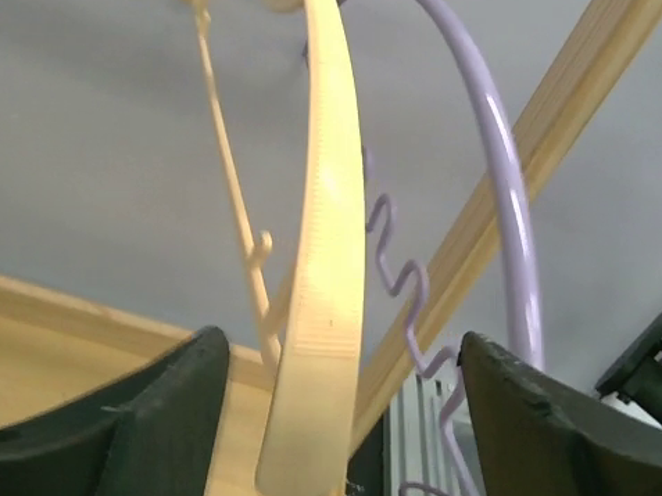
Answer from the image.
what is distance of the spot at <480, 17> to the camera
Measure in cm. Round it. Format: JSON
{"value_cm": 46}

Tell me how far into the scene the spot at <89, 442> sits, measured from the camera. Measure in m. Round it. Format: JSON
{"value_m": 0.07}

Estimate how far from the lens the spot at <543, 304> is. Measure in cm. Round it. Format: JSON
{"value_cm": 65}

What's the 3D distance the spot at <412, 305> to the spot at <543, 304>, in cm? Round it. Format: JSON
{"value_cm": 33}

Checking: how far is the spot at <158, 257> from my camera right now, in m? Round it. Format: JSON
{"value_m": 0.64}

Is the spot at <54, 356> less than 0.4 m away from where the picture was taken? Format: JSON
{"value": false}

